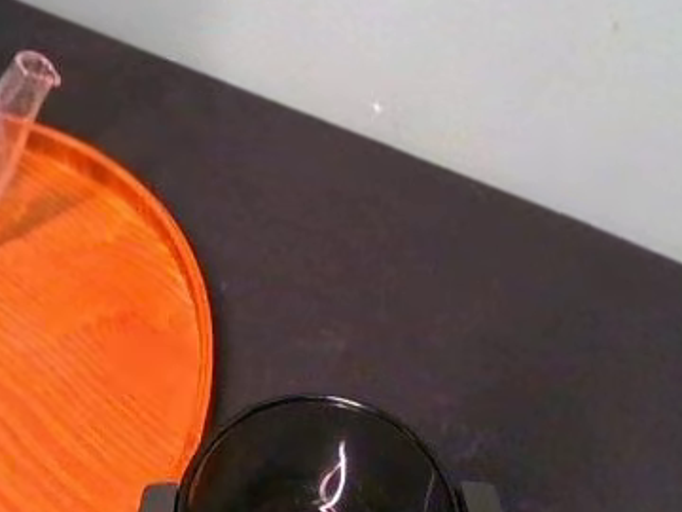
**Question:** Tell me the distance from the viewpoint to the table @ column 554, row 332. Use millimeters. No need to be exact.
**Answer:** approximately 304 millimetres

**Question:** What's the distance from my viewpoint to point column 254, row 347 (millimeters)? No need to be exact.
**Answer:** approximately 283 millimetres

